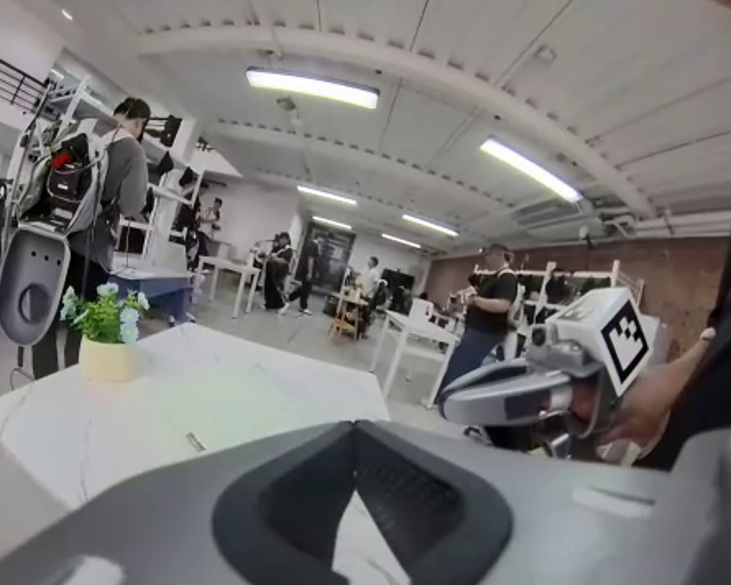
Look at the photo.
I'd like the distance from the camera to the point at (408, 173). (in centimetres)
359.7
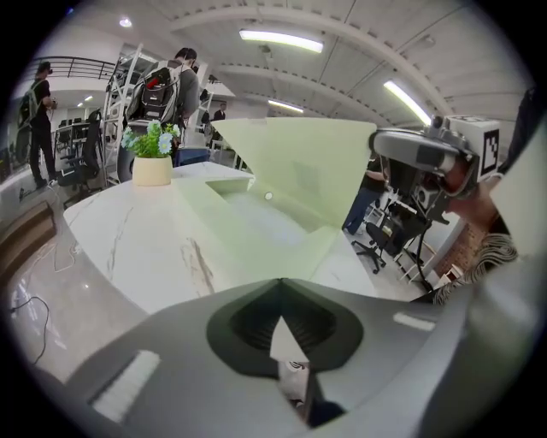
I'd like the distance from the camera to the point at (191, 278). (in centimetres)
13.9
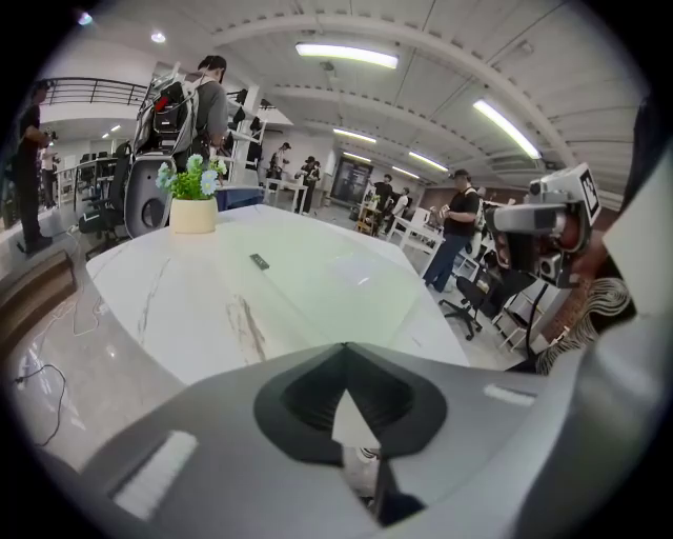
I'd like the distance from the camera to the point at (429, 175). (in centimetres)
455.7
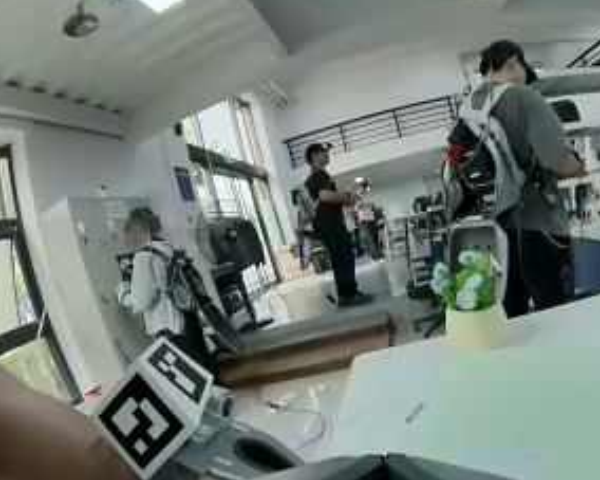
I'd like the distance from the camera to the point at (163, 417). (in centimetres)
20.3
